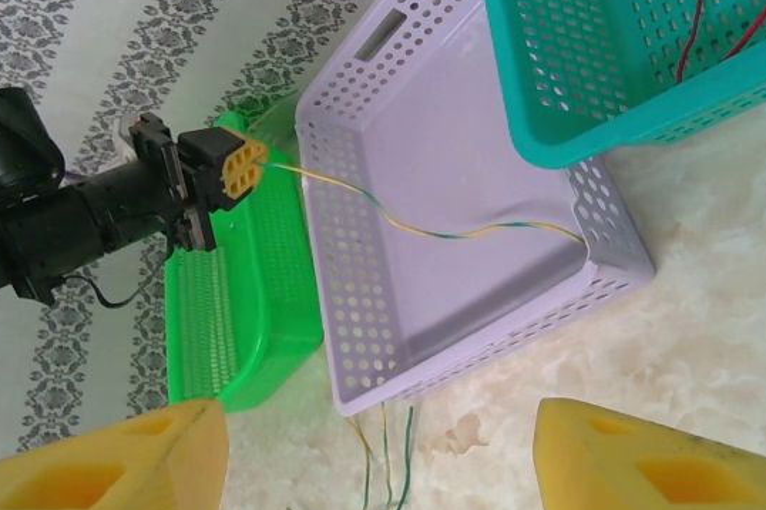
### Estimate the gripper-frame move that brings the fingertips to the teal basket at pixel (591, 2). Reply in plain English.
Seen from the gripper's frame, the fingertips reach the teal basket at pixel (591, 2) by moving 15.2 cm right, 3.6 cm up and 35.0 cm forward.

